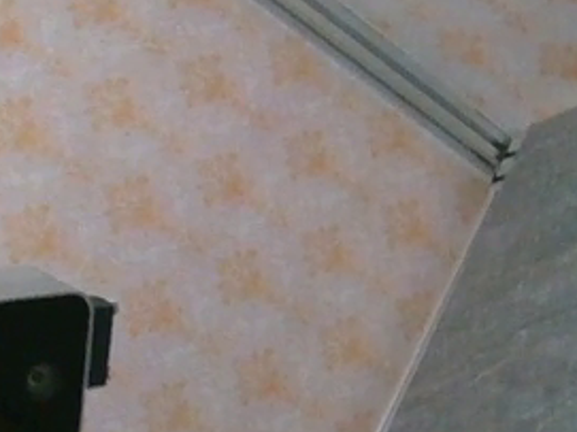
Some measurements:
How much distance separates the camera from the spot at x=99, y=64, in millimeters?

It's about 775 mm away.

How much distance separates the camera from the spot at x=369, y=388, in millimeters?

It's about 830 mm away.

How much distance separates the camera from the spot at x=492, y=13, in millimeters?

It's about 769 mm away.

